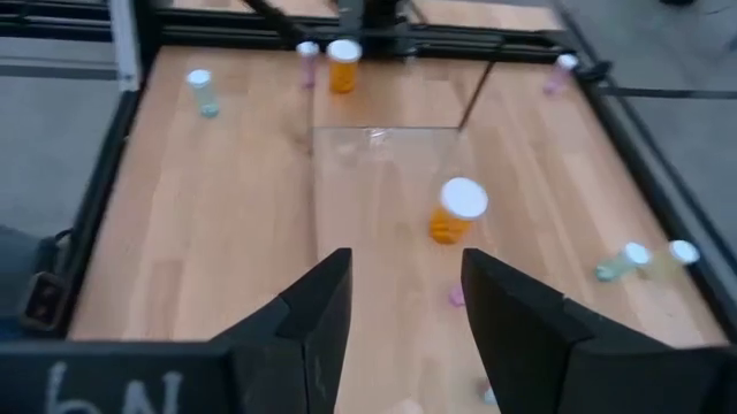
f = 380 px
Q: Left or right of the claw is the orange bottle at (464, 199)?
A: right
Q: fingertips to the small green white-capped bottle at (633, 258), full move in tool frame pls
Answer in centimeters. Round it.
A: 29 to the right, then 14 down, then 27 forward
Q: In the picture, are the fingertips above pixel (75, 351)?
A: yes
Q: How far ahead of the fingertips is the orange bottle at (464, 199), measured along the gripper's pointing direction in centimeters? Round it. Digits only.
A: 25
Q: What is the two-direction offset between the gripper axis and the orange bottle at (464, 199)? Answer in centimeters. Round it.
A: 8 to the right, then 7 down
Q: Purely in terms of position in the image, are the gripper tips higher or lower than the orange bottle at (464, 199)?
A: lower
